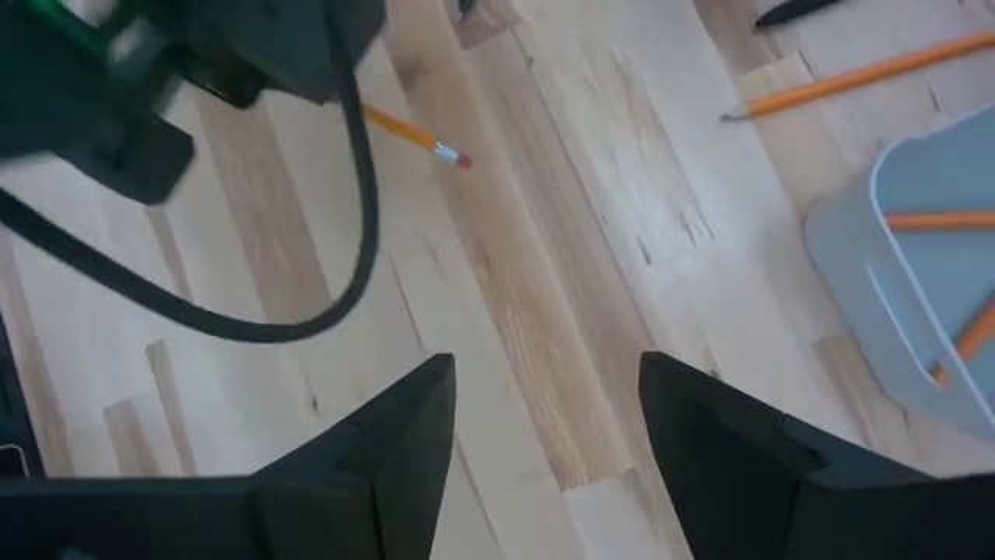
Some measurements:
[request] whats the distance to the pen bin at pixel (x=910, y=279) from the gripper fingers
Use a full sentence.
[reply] The straight-line distance between the gripper tips and the pen bin at pixel (x=910, y=279) is 0.16 metres.
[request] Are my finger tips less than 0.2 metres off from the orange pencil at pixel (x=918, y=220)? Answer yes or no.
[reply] No
